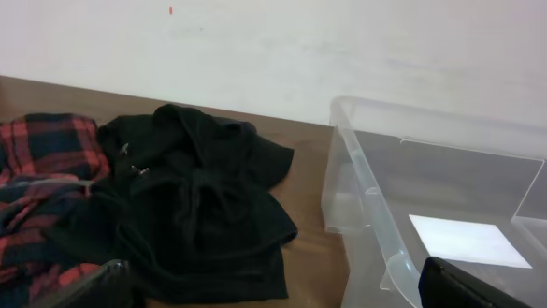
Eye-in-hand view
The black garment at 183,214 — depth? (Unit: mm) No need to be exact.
279 mm

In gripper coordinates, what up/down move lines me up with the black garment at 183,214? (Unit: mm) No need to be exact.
Down by 90 mm

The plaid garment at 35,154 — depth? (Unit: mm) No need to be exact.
331 mm

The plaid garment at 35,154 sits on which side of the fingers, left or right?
Left

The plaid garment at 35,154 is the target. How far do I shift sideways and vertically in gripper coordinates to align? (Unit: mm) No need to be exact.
Left by 257 mm, then down by 60 mm

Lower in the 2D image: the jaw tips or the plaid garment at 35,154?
The jaw tips

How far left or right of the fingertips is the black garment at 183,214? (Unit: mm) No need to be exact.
Left by 78 mm

